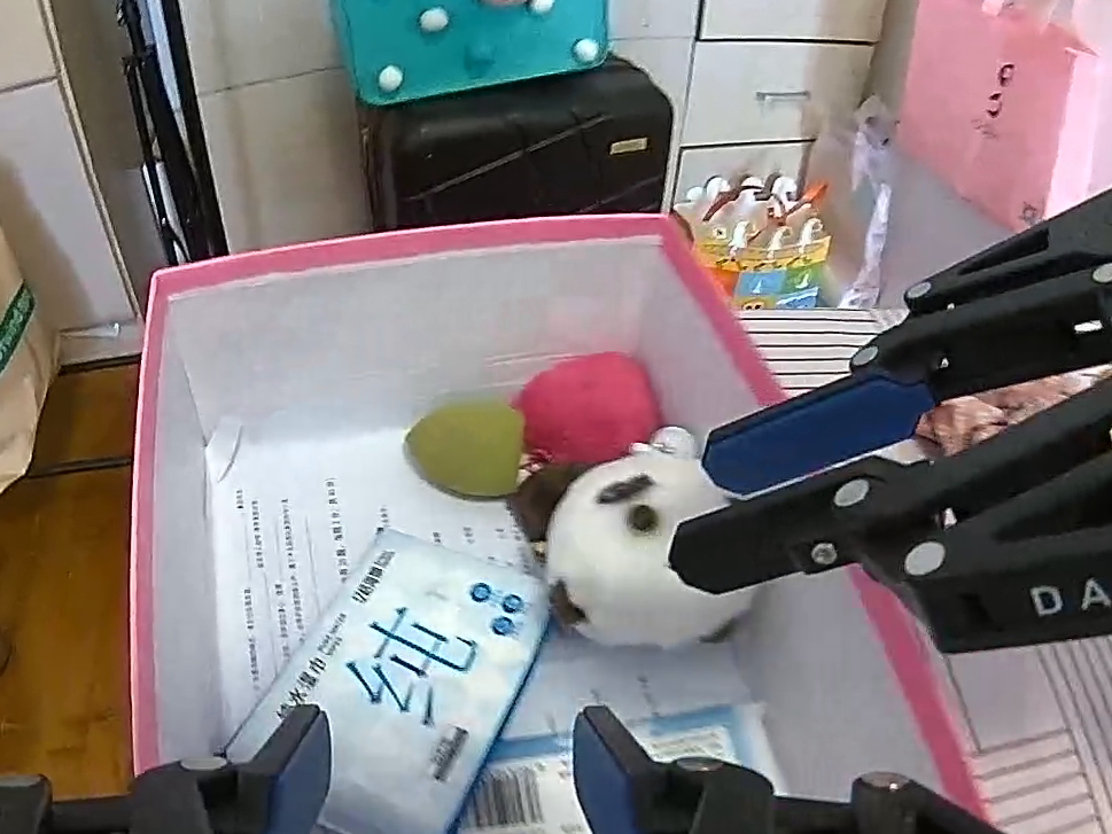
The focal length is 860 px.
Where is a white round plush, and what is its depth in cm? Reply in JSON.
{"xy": [613, 571], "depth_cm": 27.0}
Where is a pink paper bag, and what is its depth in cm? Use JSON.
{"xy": [1002, 85], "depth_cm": 77.9}
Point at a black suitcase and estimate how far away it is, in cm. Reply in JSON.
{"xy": [582, 142], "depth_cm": 88.3}
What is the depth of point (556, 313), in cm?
34.4
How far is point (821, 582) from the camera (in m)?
0.25
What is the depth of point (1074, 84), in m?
0.66
